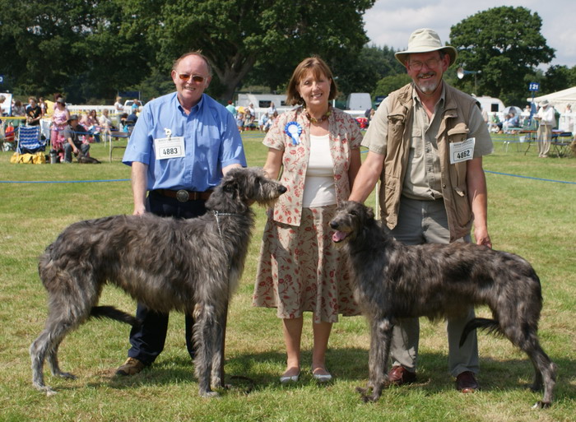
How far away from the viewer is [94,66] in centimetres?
6438

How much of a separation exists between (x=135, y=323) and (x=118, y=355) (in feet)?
2.52

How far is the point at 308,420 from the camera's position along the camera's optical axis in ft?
13.0

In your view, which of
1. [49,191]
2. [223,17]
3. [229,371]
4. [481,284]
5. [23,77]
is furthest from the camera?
[23,77]

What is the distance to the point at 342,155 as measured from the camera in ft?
14.8

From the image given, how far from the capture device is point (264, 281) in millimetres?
4734

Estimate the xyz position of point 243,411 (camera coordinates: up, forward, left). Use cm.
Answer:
(-136, 411, 30)

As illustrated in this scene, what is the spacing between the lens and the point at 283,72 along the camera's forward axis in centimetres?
6400

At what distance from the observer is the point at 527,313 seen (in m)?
4.08

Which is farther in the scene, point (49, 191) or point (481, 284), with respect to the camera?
point (49, 191)

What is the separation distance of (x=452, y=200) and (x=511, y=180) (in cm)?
1240

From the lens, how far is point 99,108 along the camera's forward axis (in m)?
43.8

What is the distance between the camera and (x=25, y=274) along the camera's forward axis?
7340 millimetres

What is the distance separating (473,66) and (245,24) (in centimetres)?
3877

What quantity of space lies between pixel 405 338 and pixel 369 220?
111 cm

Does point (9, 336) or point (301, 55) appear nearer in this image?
point (9, 336)

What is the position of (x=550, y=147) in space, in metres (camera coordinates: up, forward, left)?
(2.51, 24.00, -10.38)

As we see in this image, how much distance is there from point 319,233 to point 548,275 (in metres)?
4.20

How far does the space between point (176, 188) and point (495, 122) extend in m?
46.1

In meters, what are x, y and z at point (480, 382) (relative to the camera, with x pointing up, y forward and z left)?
(-1.34, 4.72, -1.50)

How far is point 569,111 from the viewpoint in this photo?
29.5 metres

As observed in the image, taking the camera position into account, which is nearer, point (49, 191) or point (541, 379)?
point (541, 379)

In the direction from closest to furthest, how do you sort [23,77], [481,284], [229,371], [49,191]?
[481,284] < [229,371] < [49,191] < [23,77]
